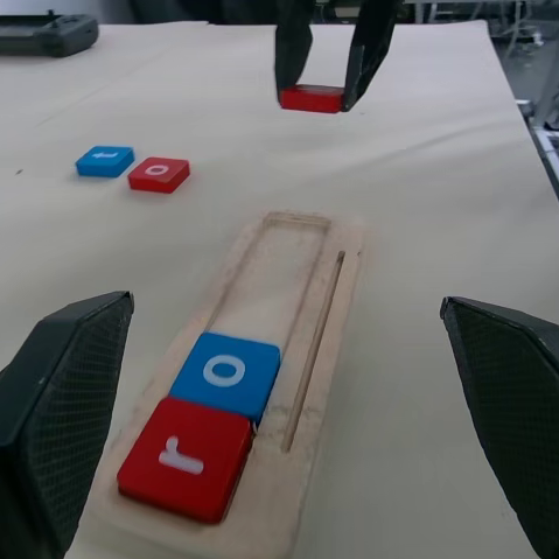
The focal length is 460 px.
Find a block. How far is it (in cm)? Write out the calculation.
Location: (182, 466)
Edges: (136, 440), (239, 475)
Apparent span = sqrt((239 - 136)^2 + (475 - 440)^2) = 109 px
Real span ≈ 3.0 cm
Depth = focal length * real span / apparent span = 460 * 3.0 / 109 = 12.7 cm
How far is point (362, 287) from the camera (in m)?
0.195
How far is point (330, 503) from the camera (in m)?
0.126
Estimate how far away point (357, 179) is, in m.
0.270
